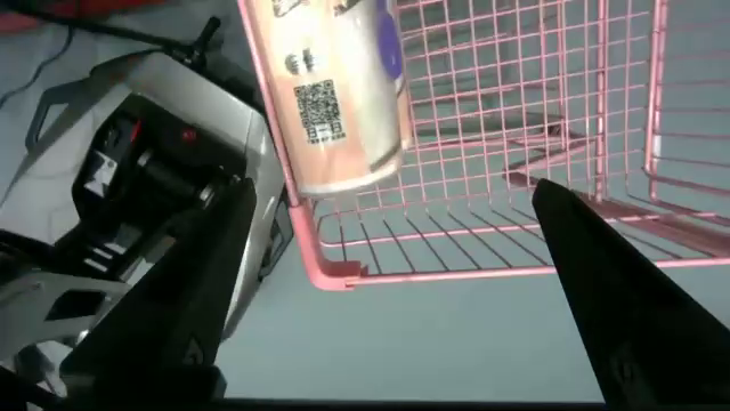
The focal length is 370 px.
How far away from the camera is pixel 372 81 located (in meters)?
0.254

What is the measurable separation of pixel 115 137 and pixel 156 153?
9.0cm

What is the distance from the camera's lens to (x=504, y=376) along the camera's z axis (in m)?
1.123

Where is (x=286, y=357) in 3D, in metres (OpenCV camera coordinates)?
(-0.215, 0.450, 1.118)

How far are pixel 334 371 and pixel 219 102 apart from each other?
824mm

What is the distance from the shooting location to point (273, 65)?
250mm

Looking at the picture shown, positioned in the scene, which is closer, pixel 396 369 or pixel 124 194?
pixel 124 194

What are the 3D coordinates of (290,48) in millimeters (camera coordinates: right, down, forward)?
(-43, -98, 237)

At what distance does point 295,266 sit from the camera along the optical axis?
3.324ft

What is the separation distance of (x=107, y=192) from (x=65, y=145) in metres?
0.130

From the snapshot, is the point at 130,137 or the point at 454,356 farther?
the point at 454,356

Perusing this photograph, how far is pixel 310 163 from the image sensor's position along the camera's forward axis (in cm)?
26.3

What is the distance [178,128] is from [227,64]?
24.6cm

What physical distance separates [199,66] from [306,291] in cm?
61.3

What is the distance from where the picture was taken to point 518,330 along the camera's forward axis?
106.0 centimetres

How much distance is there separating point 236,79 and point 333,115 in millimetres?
789

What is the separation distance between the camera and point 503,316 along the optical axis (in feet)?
3.421

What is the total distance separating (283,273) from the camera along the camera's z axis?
1016 millimetres

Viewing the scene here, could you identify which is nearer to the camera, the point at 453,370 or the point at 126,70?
the point at 126,70

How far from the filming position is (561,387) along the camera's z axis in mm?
1140

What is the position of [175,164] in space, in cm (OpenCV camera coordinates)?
(-39.8, -8.7, 81.7)
